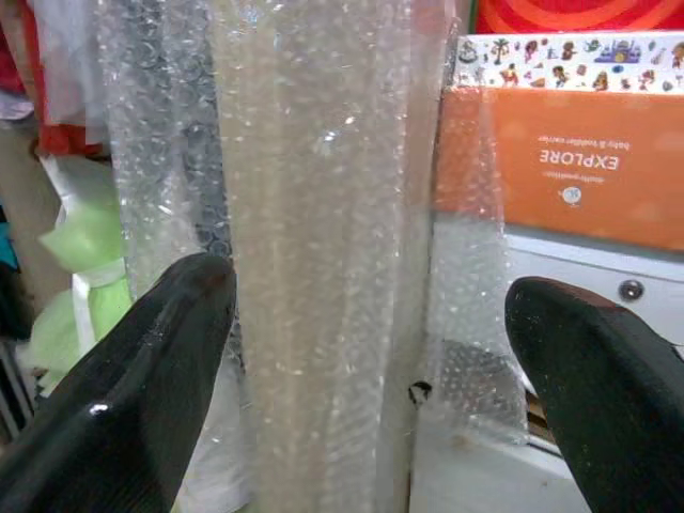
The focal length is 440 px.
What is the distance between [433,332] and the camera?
533 millimetres

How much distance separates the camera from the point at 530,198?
442 millimetres

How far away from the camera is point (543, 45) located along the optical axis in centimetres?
42.2

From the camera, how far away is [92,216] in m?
0.673

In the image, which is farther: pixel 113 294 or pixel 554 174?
pixel 113 294

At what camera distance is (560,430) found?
0.079 meters

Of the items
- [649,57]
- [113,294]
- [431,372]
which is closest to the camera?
[649,57]

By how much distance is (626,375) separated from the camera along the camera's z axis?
0.208 feet

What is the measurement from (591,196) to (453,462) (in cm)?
41.6

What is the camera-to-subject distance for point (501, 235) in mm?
468

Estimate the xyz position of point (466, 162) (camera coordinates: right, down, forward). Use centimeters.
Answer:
(12.6, -9.7, 45.7)

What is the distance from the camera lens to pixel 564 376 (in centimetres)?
7.9

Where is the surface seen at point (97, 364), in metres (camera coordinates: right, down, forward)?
(-0.034, 0.015, 0.060)

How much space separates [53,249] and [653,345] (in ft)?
2.566

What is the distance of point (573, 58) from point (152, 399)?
47.3 cm

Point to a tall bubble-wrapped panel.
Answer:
(322, 235)

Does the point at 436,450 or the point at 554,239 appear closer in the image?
the point at 554,239

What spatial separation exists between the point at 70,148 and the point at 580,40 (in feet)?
1.954
